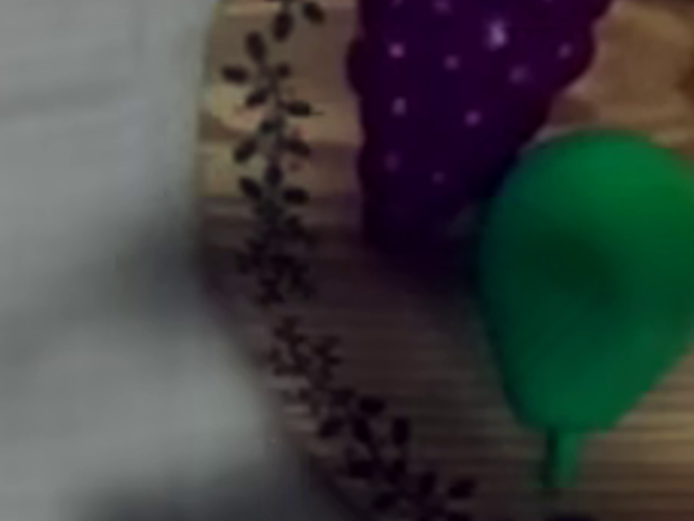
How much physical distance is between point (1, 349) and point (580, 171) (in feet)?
0.545

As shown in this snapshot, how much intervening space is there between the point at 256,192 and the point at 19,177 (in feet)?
0.230

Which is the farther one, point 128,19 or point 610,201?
point 128,19

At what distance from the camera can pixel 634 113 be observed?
33.0cm

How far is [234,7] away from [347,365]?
0.105 meters

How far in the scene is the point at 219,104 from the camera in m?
0.322

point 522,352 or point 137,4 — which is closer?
point 522,352

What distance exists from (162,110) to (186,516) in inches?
4.41

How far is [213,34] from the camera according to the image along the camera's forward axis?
32.6cm

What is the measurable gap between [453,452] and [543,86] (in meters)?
0.099

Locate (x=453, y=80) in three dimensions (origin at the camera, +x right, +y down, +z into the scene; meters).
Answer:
(0.026, -0.045, 0.290)

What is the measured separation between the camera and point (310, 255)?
1.039 ft

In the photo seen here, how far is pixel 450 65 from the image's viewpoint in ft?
0.949

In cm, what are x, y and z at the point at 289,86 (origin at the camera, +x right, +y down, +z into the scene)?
(-1.6, -4.8, 32.4)

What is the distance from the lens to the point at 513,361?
285 mm

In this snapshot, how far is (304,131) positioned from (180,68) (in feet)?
0.139

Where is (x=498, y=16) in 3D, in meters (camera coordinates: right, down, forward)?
(0.037, -0.061, 0.288)

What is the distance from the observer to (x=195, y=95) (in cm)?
33.1

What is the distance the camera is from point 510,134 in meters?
0.295

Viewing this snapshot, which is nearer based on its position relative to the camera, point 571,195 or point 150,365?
point 571,195

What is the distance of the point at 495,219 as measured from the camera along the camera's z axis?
0.280 m
